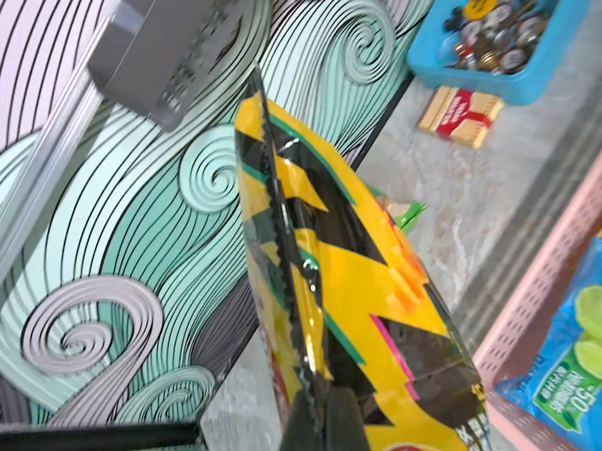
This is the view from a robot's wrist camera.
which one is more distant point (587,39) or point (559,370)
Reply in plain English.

My answer is point (587,39).

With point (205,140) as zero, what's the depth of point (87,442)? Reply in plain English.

Point (87,442) is farther by 9.7 centimetres.

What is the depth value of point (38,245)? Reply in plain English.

Somewhere near 46.0 centimetres.

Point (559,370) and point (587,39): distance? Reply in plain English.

That's roughly 36.8 centimetres.

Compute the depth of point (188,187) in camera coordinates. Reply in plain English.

Maybe 52.3 centimetres.

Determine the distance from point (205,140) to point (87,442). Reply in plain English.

Straight line: 47.6 centimetres.

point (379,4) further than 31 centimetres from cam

yes

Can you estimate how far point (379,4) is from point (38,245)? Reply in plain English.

It's about 55.9 centimetres.

